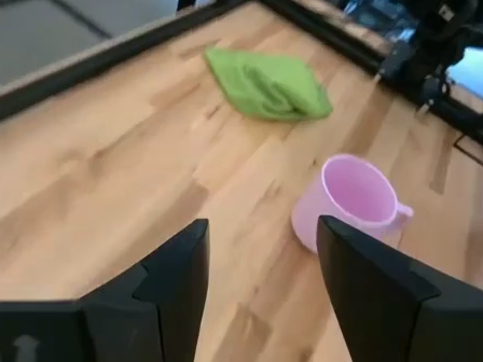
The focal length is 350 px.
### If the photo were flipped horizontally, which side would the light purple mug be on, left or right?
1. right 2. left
2. left

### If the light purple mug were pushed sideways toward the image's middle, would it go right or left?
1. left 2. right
1. left

